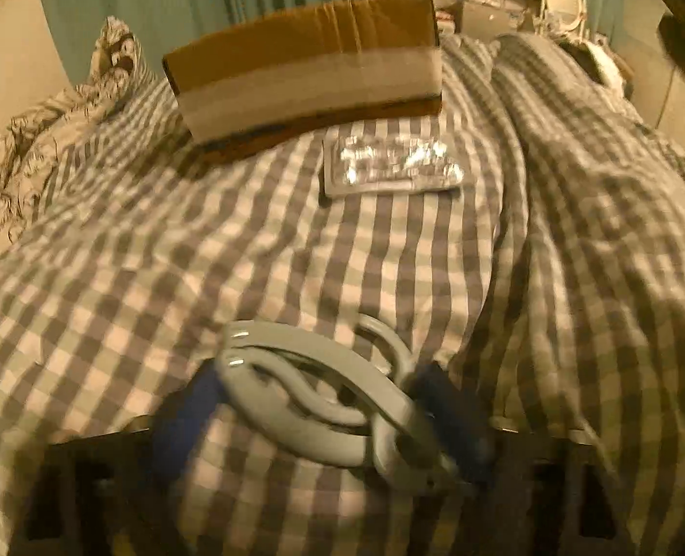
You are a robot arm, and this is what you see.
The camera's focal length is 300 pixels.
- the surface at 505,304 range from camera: 141 millimetres
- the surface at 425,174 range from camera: 178 millimetres
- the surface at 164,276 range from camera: 110 millimetres
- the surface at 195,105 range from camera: 191 millimetres
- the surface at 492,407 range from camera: 103 millimetres
